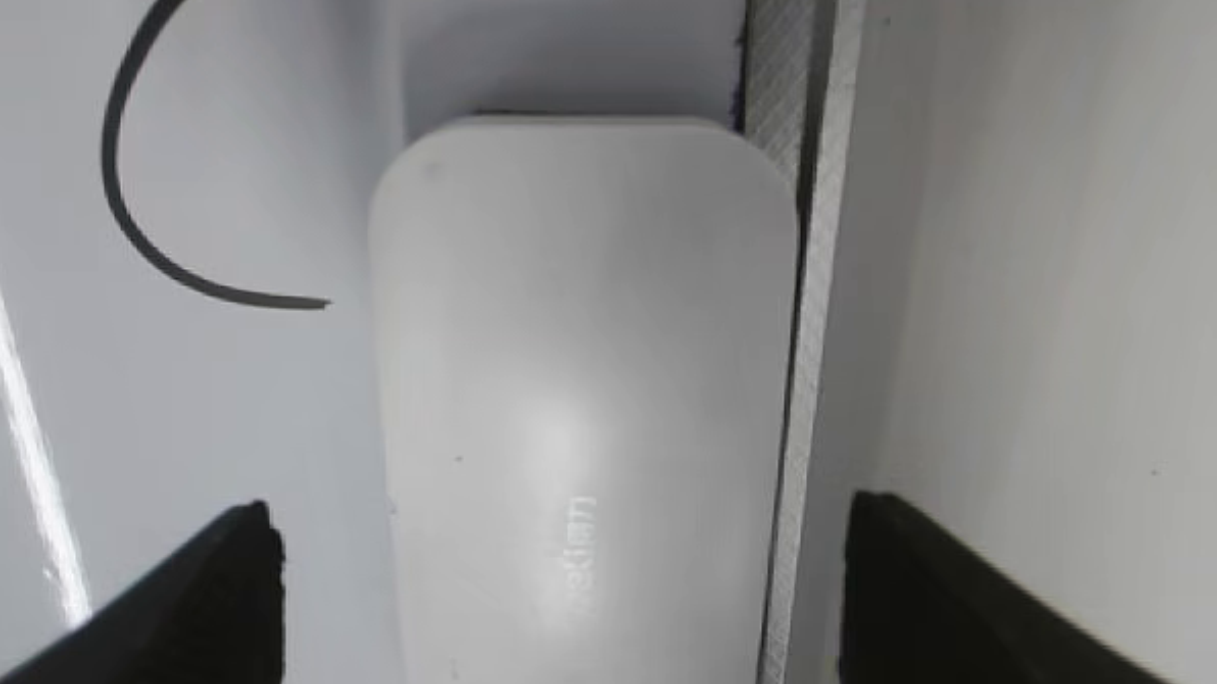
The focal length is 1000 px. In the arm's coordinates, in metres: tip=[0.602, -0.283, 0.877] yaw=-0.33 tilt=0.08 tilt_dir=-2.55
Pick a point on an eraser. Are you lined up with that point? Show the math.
Eraser: pixel (574, 456)
Going straight down, the gripper lands at: (564, 427)
Error right in the picture: about 0.002 m
Error up in the picture: about -0.005 m
Picture right, in the arm's axes = (cos(yaw), sin(yaw)) = (cos(-0.33), sin(-0.33)) = (0.946, -0.324)
Picture up, in the arm's axes = (-sin(yaw), cos(yaw)) = (0.324, 0.946)
Move = error right * picture right + error up * picture up = 0.002 * (0.946, -0.324) + (-0.005) * (0.324, 0.946) = (0.000, -0.005) m
Target = tip + move = (0.602, -0.283) + (0.000, -0.005) = (0.602, -0.288) m
Distance to move = sqrt(0.000^2 + (-0.005)^2) = 0.005 m
Lined up (within 0.02 m)? 0.005 < 0.02, so yes
